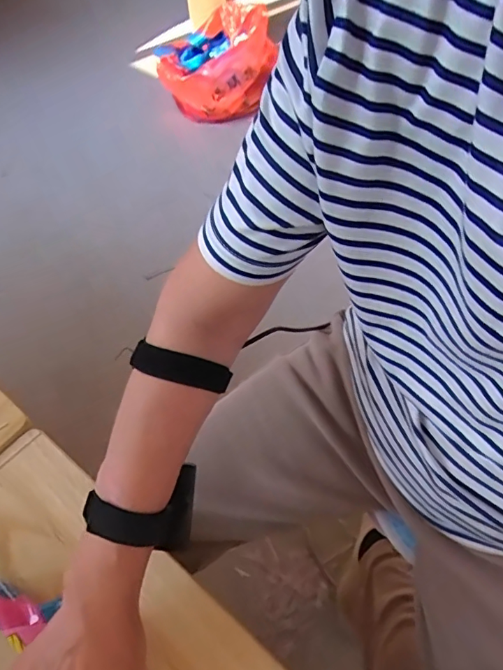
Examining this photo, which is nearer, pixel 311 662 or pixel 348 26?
pixel 348 26

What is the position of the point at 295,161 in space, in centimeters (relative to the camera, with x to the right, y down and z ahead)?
(2.4, -9.4, 26.4)

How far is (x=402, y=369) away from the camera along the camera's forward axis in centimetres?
33.7

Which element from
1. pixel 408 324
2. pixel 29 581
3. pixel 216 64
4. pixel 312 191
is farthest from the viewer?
pixel 216 64

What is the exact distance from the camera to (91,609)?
1.054 feet

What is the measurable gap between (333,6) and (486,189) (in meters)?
0.105

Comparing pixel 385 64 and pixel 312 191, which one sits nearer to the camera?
pixel 385 64

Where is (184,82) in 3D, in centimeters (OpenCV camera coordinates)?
(-20.4, -76.4, 147.7)

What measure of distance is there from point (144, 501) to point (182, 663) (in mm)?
163

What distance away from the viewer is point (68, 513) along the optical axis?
46.8 cm

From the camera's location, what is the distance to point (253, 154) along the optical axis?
10.69 inches

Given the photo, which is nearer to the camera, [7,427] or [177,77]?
[7,427]

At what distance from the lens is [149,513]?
13.15 inches

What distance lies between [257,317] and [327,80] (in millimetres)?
167

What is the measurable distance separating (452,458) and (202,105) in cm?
143.1

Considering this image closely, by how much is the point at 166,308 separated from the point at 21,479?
0.944 feet

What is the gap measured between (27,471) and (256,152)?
404 mm

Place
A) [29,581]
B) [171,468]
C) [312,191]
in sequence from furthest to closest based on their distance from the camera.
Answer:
[29,581] → [171,468] → [312,191]

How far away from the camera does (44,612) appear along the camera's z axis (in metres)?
0.405

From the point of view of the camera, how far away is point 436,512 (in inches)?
15.70

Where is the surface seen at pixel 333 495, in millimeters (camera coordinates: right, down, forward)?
(84, 165, 492)

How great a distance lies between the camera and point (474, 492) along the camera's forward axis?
1.196ft

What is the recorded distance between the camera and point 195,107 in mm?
1524
